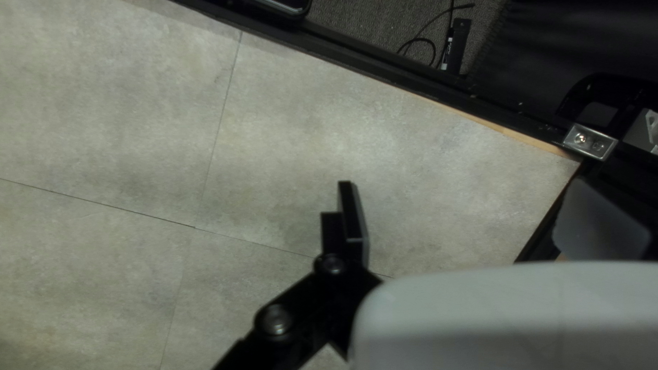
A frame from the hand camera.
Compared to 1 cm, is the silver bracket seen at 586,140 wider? yes
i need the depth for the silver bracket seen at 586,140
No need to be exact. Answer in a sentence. The camera's distance to the silver bracket seen at 586,140 comes out to 30 cm.
